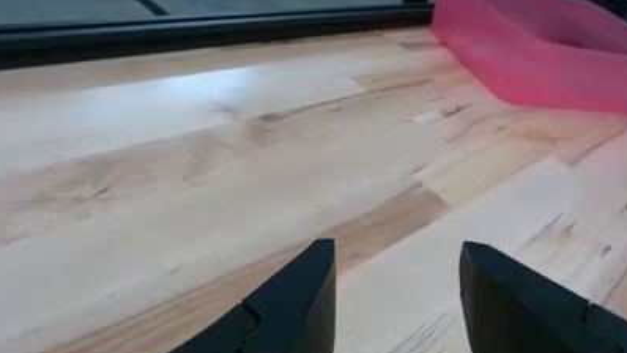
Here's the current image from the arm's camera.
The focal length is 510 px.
1. Compare the depth of pixel (246, 185) and pixel (112, 2). Which is farther?
[1] pixel (246, 185)
[2] pixel (112, 2)
2
2. Figure out whether pixel (429, 40) or pixel (175, 180) is nearer the camera.
[1] pixel (429, 40)
[2] pixel (175, 180)
2
3. What's the camera's distance to pixel (293, 245)?
[1] 2.0 inches
[2] 10.2 inches
[3] 3.4 inches
[4] 5.9 inches
2
4. Could you tell me how far apart pixel (106, 62) and pixel (246, 185) really are?
[1] 3.8 inches
[2] 1.6 inches
[3] 5.8 inches
[4] 2.5 inches
3
